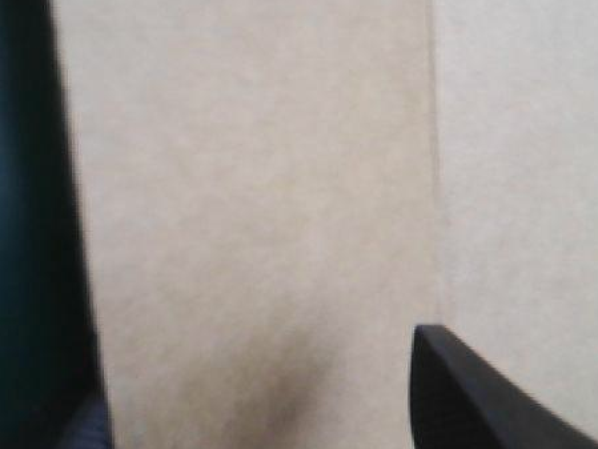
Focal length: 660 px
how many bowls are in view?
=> None.
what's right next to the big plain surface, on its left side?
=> A very dark, teal-tinted area is next to it on the left.
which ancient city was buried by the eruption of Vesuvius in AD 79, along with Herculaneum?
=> It was Pompeii.
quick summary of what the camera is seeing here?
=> A blurry close-up of a plain beige, cardboard-like surface with a paler section on the right, a dark strip on the left and a dark pointed shape at the bottom right.
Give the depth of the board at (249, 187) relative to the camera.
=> Its depth is about 115 mm.
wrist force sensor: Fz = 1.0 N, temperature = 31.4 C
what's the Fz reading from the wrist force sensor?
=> Fz reads 1.0 N.
